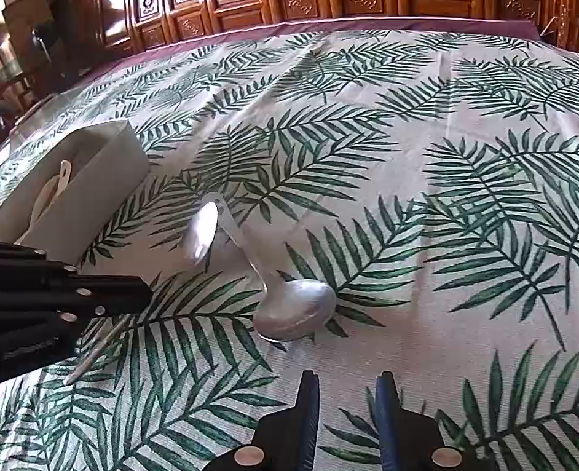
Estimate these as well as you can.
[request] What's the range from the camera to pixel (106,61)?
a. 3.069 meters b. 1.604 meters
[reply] b.
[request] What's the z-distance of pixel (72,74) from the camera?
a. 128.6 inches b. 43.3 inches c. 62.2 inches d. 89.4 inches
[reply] c.
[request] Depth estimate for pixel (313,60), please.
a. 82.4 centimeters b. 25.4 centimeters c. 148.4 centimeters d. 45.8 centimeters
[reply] d.
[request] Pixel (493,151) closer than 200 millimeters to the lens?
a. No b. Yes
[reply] a.
